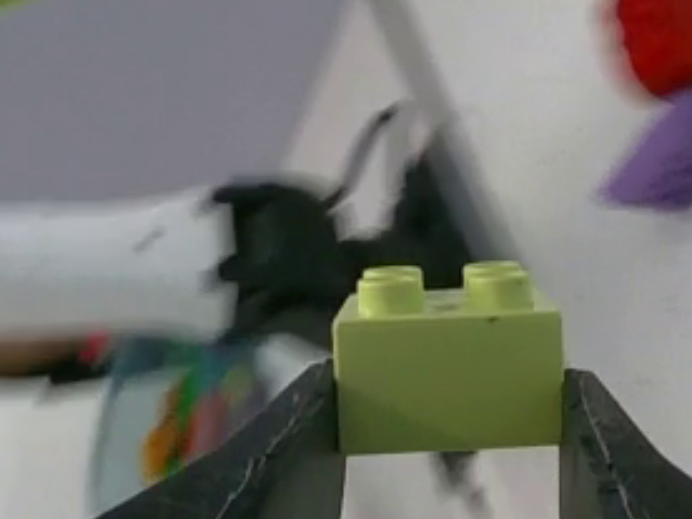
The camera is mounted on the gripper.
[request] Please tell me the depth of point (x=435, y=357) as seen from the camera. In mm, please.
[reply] 132 millimeters
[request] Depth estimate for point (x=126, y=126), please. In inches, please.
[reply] 32.9 inches
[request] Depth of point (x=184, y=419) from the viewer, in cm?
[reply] 102.3 centimeters
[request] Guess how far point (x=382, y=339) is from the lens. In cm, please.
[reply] 13.2 centimeters
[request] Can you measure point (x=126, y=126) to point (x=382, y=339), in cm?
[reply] 73.5 centimeters
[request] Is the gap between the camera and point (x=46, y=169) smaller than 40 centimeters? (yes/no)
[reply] No
